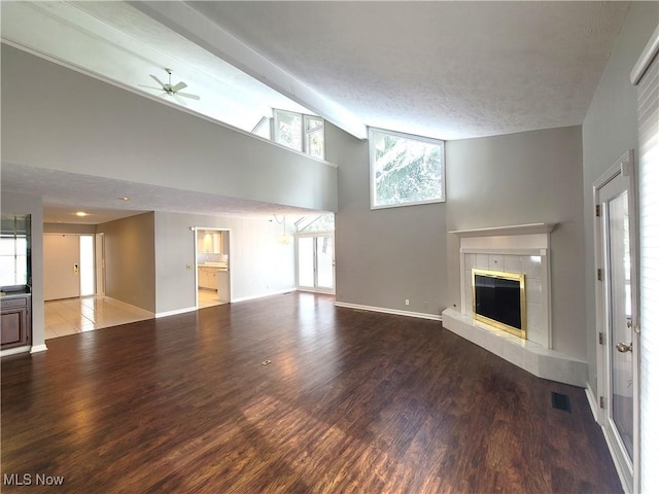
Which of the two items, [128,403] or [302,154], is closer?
[128,403]

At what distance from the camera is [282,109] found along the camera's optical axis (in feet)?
25.5

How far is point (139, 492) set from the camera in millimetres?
1734

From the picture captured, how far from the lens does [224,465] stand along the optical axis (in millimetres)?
1946

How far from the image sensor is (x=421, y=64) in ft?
7.62

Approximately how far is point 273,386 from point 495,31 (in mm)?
3618

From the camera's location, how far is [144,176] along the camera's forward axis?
11.7 ft

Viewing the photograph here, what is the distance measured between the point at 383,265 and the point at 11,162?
584 cm

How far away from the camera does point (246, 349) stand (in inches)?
165

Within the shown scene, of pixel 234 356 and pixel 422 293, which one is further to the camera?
pixel 422 293

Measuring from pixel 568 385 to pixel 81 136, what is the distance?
6002 mm

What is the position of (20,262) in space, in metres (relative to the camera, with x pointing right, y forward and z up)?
(-4.75, 4.23, -0.25)

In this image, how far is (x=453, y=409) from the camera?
2.58m

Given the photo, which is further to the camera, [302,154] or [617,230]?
[302,154]

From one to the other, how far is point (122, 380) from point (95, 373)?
54 centimetres

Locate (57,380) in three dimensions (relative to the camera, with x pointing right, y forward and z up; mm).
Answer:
(-3242, 3275, -1587)

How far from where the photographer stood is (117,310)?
22.8 feet

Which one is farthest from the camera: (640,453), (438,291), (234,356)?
(438,291)

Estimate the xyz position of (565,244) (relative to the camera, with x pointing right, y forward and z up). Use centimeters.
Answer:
(291, 339, 3)

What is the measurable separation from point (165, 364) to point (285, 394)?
1.91 m

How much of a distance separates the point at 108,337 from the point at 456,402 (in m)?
5.65

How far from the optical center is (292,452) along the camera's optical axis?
207 cm

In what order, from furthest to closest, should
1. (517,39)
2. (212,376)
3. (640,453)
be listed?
1. (212,376)
2. (517,39)
3. (640,453)
